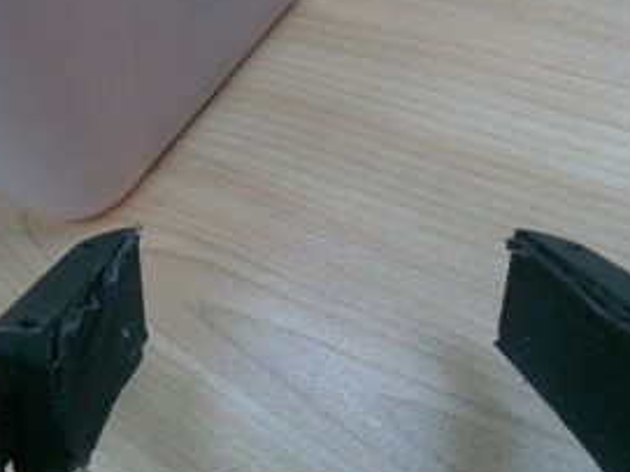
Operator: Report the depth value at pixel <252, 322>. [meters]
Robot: 0.128 m
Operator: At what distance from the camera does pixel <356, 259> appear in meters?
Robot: 0.137 m
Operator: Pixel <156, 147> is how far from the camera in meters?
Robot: 0.152 m
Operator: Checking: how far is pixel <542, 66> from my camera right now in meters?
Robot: 0.174 m
